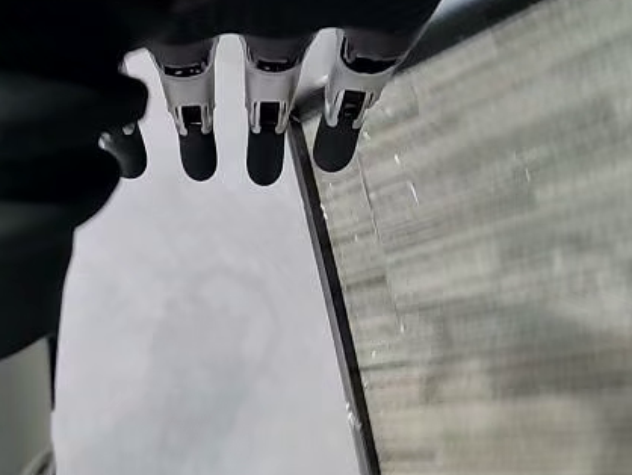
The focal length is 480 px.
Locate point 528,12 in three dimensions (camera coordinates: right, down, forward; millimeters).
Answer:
(267, -287, 718)

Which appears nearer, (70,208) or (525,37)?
(70,208)

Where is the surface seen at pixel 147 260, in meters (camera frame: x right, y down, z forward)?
(-0.138, 0.018, 0.375)

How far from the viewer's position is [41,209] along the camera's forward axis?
0.055 m

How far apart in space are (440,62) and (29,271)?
77.8cm

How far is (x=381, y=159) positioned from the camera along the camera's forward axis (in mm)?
786

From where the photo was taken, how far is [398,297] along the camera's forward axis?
2.426 feet

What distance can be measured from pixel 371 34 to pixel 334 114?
5.3 cm

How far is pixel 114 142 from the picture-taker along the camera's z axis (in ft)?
0.446

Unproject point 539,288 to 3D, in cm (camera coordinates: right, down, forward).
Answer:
(27.3, 6.7, 65.8)

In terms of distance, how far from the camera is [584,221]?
2.133 feet

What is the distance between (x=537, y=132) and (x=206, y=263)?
0.477 metres

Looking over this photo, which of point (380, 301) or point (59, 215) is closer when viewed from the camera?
point (59, 215)

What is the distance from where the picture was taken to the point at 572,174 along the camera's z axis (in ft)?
2.181

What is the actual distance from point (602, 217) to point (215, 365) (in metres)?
0.497

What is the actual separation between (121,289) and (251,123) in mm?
228

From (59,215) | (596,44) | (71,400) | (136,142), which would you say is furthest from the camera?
(596,44)

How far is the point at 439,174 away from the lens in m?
0.740

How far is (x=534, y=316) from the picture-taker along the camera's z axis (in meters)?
0.654

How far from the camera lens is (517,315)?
663 millimetres

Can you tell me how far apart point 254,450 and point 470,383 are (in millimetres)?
356

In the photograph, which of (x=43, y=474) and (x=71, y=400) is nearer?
(x=43, y=474)

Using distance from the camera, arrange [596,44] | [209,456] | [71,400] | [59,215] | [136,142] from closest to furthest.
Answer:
[59,215] < [136,142] < [71,400] < [209,456] < [596,44]
